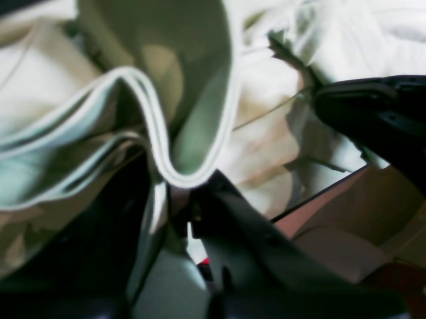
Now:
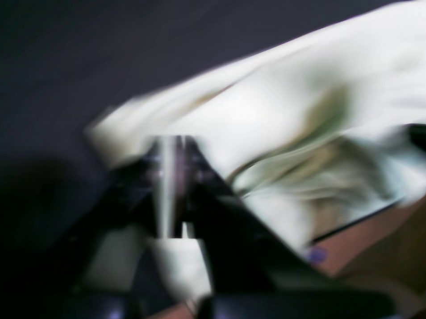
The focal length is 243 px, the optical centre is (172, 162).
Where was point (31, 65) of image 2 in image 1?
out of view
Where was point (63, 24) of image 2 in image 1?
out of view
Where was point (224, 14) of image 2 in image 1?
out of view
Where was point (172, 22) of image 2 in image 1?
out of view
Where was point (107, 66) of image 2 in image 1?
out of view
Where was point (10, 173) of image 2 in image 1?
out of view
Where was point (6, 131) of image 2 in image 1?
out of view
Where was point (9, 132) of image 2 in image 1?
out of view
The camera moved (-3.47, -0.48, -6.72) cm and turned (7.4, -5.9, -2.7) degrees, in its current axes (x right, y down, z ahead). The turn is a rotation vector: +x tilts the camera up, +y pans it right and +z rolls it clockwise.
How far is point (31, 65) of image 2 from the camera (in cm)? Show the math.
Same point in image 1: out of view, so can't triangulate
Estimated depth ~ 17.0 cm
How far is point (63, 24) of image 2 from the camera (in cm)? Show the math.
Same point in image 1: out of view, so can't triangulate
Estimated depth ~ 16.8 cm
